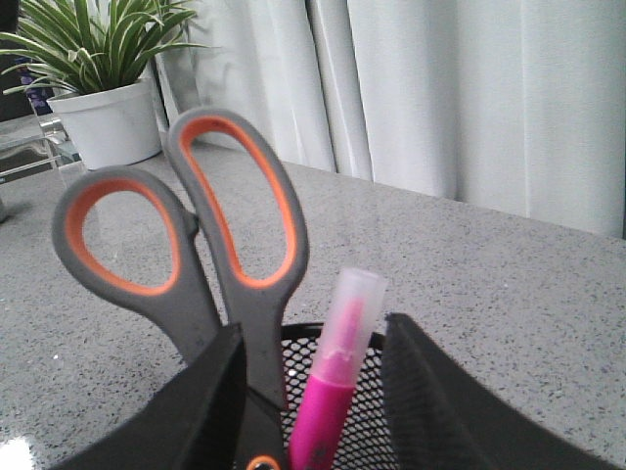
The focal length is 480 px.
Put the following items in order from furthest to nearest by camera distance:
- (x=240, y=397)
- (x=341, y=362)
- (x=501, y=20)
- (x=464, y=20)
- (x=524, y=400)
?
(x=464, y=20)
(x=501, y=20)
(x=524, y=400)
(x=341, y=362)
(x=240, y=397)

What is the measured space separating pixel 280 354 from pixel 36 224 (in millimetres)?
614

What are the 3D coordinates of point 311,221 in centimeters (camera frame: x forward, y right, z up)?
(49.0, -0.5, 0.3)

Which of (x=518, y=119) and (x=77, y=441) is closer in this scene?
(x=77, y=441)

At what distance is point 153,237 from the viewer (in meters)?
0.527

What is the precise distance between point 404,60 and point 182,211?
0.366 metres

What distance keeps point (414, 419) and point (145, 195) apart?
112mm

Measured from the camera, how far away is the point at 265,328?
0.151 metres

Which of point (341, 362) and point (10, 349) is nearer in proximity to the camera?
point (341, 362)

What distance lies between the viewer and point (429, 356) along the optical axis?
0.091 metres

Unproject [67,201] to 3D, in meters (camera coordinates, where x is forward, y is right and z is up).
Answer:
(0.154, -0.079, 0.007)

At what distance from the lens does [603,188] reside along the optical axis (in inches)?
14.38

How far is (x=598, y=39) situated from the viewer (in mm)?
327

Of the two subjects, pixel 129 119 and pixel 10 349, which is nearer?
pixel 10 349

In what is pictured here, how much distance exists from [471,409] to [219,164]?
0.732m

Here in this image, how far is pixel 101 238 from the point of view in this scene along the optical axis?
1.808 ft

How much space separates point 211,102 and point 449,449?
0.842 meters

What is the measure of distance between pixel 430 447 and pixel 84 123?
867mm

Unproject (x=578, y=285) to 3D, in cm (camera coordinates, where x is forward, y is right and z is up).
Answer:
(32.2, 17.5, -4.0)

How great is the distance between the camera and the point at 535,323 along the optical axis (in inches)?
11.54

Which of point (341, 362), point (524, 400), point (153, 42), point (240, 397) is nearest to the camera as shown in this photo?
point (240, 397)

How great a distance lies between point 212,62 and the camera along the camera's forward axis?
789 mm

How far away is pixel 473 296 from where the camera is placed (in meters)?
0.328
